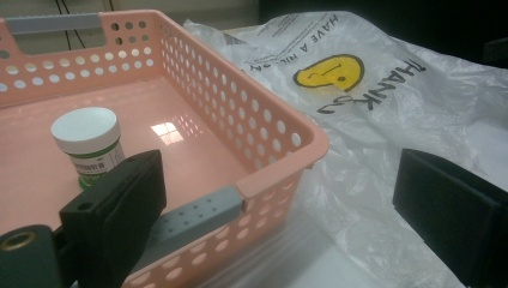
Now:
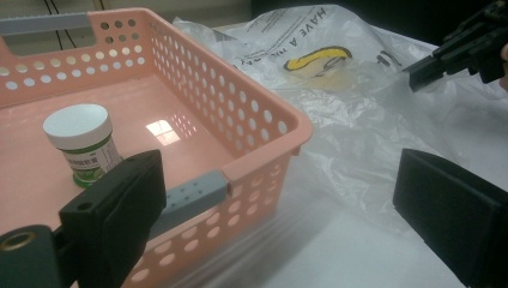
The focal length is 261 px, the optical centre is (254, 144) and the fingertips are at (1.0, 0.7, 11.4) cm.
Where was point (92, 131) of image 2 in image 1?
[101, 135]
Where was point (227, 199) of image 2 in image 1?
[240, 216]
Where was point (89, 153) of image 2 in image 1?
[96, 157]
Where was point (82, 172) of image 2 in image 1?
[88, 176]
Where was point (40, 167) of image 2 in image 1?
[45, 169]
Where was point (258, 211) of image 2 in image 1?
[267, 224]
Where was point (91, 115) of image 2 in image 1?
[100, 120]
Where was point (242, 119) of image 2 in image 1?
[253, 128]
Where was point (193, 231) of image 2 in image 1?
[202, 245]
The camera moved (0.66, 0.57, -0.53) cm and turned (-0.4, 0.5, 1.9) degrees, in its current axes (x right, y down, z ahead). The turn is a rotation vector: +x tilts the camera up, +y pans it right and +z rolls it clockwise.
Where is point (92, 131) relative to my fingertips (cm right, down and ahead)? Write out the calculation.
Match in image 1: (101, 135)
Lens distortion: small
Corrected for the turn = (101, 135) rotated by (0.4, -0.5, -1.9) degrees = (98, 138)
Parallax in y = 138 − 131 = 7 px, too small to triangulate
Estimated depth ≈ 17.6 cm
Right of the camera = (x − centre x) × depth ÷ focal length = (92 − 254) × 17.6 ÷ 261 = -10.9 cm
Down from the camera = (y − centre y) × depth ÷ focal length = (131 − 144) × 17.6 ÷ 261 = -0.9 cm
From the fingertips = (right, down, depth) − fingertips = (-10.9, -0.9, 17.6) − (1.0, 0.7, 11.4) = (-11.9, -1.6, 6.2) cm
Is that point where the fingertips would close? no
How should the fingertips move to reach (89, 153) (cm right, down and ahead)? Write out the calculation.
Match in image 1: (96, 157)
Lens distortion: small
Corrected for the turn = (96, 157) rotated by (0.4, -0.5, -1.9) degrees = (93, 161)
Parallax in y = 161 − 153 = 8 px, too small to triangulate
Estimated depth ≈ 18.3 cm
Right of the camera = (x − centre x) × depth ÷ focal length = (89 − 254) × 18.3 ÷ 261 = -11.6 cm
Down from the camera = (y − centre y) × depth ÷ focal length = (153 − 144) × 18.3 ÷ 261 = 0.6 cm
From the fingertips = (right, down, depth) − fingertips = (-11.6, 0.6, 18.3) − (1.0, 0.7, 11.4) = (-12.6, -0.1, 6.9) cm
Is that point where the fingertips would close? no
